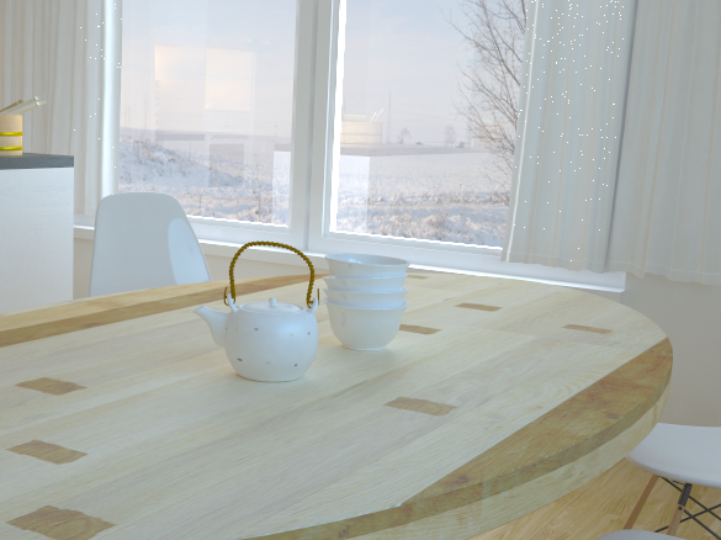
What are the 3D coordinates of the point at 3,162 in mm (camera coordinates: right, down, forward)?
(-1177, -356, 3514)

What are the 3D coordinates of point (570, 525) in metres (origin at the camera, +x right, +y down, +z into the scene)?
(0.59, 0.73, 3.16)

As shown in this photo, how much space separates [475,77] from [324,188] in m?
0.79

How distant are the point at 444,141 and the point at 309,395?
2.86 m

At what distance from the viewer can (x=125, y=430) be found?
1372 mm

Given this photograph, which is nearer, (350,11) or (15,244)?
(15,244)

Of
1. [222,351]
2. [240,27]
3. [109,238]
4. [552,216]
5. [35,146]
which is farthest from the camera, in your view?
[35,146]

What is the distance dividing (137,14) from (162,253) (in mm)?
2346

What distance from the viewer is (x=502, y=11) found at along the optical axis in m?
4.18

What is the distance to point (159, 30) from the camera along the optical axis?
495 cm

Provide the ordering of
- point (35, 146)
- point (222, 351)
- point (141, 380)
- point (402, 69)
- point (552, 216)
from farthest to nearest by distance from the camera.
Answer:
1. point (35, 146)
2. point (402, 69)
3. point (552, 216)
4. point (222, 351)
5. point (141, 380)

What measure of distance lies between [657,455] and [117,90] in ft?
11.1

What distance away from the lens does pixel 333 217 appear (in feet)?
15.2

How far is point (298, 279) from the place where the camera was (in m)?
2.69

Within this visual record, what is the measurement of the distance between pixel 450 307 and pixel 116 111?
2996 millimetres

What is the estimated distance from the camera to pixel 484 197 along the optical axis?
169 inches

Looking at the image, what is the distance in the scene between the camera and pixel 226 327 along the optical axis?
167 centimetres

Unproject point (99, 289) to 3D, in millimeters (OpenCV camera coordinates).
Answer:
(-692, 50, 2843)

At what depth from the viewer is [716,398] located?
12.7 ft

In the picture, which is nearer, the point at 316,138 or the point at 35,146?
the point at 316,138

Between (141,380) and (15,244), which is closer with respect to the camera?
(141,380)

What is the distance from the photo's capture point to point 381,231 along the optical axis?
4.52 metres

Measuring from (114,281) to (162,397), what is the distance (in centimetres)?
141
